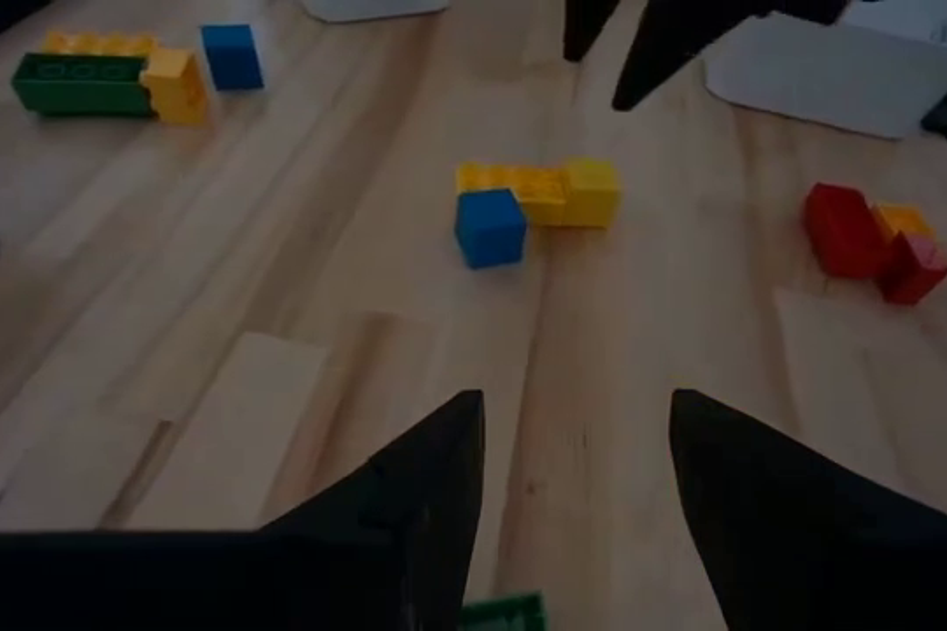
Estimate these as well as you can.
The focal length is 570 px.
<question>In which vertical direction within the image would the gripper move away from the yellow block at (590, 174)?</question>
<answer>Down</answer>
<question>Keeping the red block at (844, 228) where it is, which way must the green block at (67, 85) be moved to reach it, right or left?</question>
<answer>Right</answer>
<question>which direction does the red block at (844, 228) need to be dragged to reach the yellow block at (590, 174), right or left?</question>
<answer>Left</answer>
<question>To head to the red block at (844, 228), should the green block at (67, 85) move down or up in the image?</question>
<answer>Down</answer>
